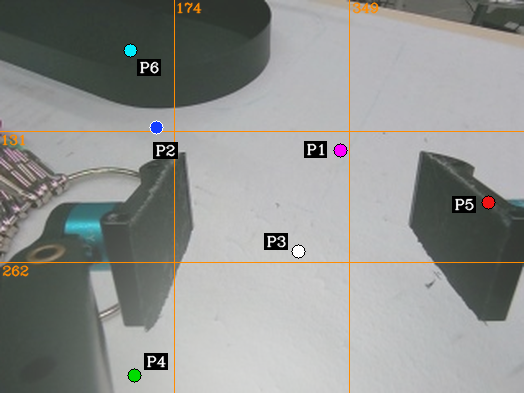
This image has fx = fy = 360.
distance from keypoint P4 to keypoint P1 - 15.3 cm.
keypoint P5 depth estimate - 7.7 cm.
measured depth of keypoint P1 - 20.9 cm.
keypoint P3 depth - 16.3 cm.
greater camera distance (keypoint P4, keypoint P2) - Keypoint P2.
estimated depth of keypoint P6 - 29.6 cm.
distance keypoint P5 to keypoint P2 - 19.6 cm.
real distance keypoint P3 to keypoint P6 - 23.4 cm.
